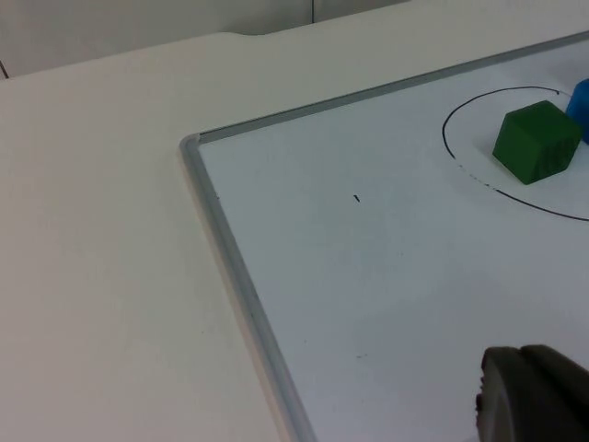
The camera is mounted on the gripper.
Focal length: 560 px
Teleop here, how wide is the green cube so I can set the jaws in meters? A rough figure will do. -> Approximately 0.08 m
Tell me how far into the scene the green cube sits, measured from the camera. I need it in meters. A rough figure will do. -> Approximately 0.50 m
